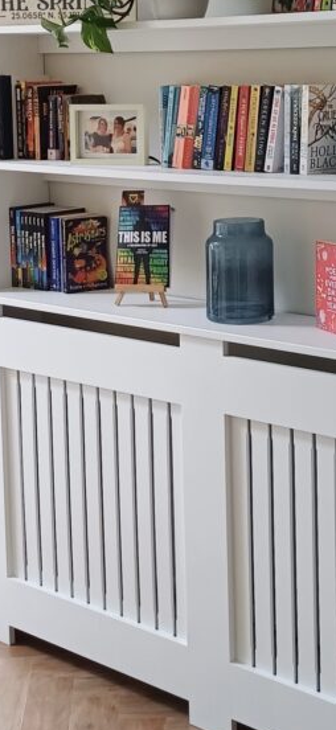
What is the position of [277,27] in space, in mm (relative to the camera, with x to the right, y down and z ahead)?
(238, -740, 2858)

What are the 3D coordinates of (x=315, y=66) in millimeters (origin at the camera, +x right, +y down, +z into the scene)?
(324, -656, 2874)

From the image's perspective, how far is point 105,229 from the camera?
3.36m

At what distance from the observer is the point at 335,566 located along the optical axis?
9.07 feet

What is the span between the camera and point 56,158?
3.33m

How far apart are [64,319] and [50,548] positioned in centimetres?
60

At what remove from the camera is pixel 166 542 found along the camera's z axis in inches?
123

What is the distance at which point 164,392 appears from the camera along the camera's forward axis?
303cm

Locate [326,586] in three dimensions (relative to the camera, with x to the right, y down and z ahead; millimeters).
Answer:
(328, 457, 2789)

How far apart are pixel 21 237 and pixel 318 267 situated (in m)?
0.95

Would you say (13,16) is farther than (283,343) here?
Yes

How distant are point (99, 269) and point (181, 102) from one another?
1.89ft

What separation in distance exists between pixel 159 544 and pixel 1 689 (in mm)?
558

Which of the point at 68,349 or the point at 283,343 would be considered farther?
the point at 68,349

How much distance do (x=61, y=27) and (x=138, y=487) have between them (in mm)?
1091

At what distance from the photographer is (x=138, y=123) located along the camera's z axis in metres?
3.11

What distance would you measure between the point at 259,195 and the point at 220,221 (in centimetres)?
20

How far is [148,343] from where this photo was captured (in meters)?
3.06

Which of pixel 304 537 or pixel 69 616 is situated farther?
pixel 69 616

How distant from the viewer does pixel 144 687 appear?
3302mm

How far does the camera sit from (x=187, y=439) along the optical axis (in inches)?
118
